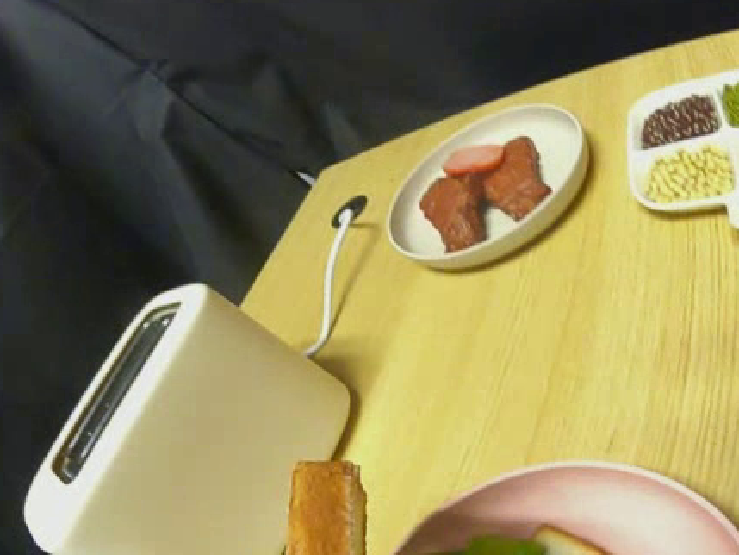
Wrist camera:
which farther the pink plate at (x=705, y=528) vs the white toaster at (x=185, y=440): white toaster
estimated depth of pixel (x=538, y=424) (cm): 31
farther from camera (pixel (x=560, y=412) vs pixel (x=433, y=185)): pixel (x=433, y=185)
pixel (x=180, y=242) range from camera (cm): 103
